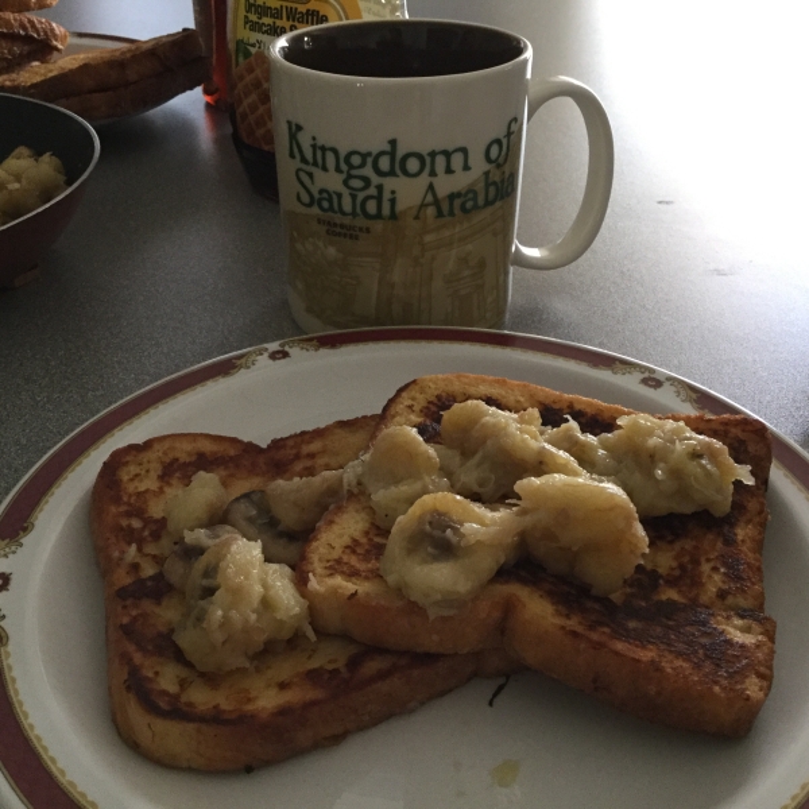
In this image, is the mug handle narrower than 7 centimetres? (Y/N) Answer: Y
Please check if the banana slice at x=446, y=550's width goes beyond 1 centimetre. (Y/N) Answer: Y
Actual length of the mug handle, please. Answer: 6.3 centimetres
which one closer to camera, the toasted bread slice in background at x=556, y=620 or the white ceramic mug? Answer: the toasted bread slice in background
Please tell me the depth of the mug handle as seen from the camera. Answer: 44.2 centimetres
